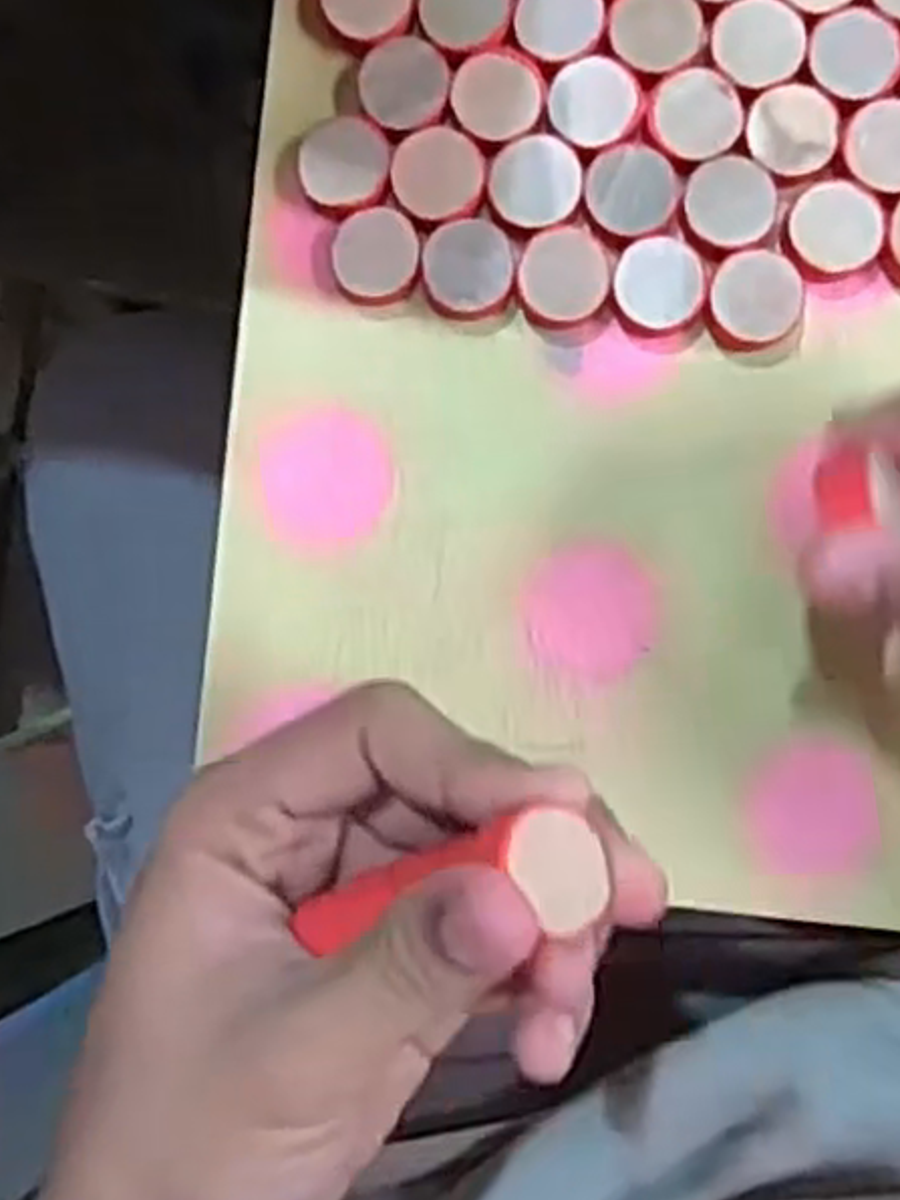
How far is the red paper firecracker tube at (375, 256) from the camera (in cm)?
32.6
